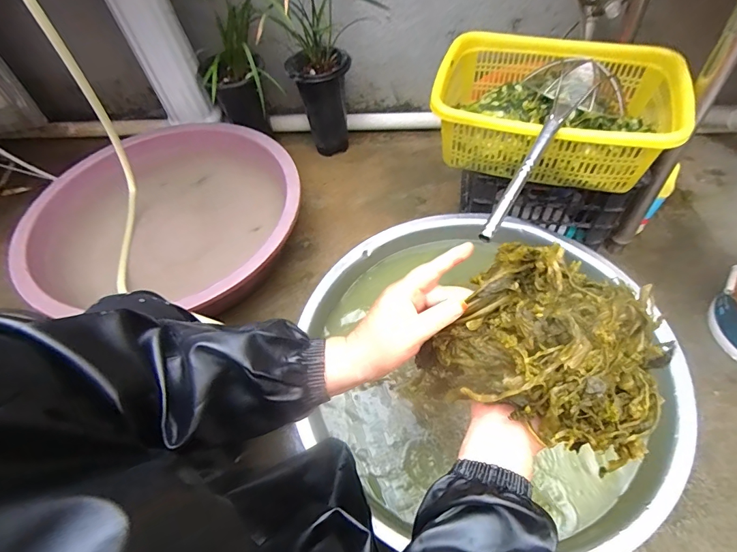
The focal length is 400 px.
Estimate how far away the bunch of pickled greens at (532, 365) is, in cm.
36.1
